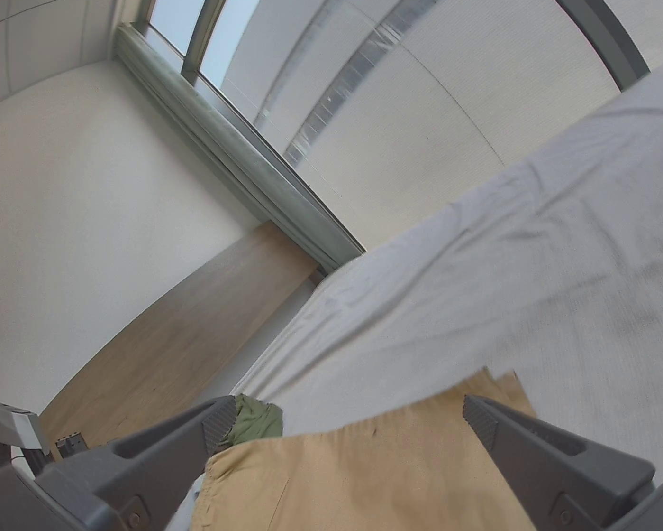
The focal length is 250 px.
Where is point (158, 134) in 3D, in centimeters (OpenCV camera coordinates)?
(-107.9, -81.4, 125.4)

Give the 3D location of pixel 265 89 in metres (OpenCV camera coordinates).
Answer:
(-0.362, -0.932, 1.133)

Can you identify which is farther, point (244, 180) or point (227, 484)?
point (244, 180)

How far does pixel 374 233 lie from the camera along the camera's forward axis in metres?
1.236

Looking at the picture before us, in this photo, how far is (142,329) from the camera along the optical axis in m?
0.826

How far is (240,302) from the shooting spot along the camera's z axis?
3.572 feet

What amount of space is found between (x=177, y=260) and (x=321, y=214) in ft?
2.444

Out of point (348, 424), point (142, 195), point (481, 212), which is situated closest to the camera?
point (348, 424)

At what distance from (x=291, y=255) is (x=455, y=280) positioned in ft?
3.509

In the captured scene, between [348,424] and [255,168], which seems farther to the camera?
[255,168]

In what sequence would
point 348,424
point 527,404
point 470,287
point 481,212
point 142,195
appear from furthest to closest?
point 142,195, point 481,212, point 470,287, point 348,424, point 527,404

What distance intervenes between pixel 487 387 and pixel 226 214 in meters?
1.414

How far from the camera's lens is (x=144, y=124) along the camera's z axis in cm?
121.6

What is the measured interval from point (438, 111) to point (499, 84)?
0.805ft

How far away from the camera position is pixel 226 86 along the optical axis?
1235 mm

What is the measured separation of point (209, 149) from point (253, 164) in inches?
13.71

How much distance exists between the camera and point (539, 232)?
283 mm

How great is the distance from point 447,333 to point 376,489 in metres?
0.197

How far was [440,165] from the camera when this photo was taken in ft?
2.945

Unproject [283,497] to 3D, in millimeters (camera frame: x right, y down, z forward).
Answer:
(-57, 252, 203)

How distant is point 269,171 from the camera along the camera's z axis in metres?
1.188

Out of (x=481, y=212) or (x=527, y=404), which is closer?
(x=527, y=404)

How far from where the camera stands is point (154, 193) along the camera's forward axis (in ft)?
3.689
